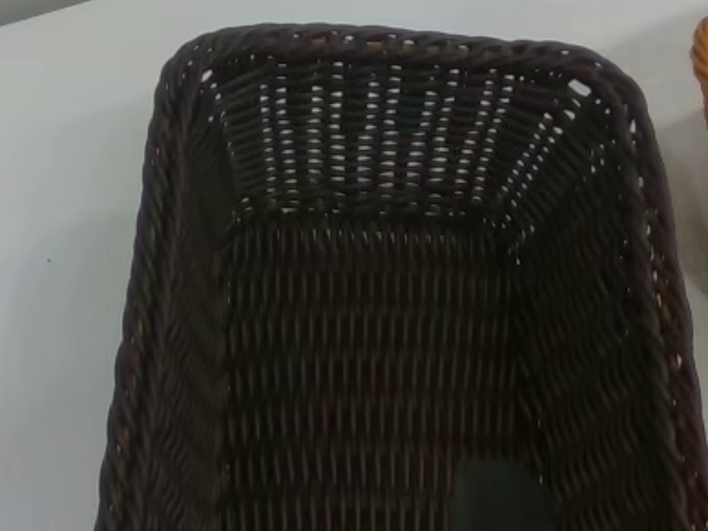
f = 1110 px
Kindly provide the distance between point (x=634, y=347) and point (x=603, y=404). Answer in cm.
around 2.9 centimetres
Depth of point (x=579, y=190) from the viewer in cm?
around 49.8 centimetres
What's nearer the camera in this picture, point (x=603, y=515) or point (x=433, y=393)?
point (x=603, y=515)
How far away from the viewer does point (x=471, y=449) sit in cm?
around 49.1 centimetres
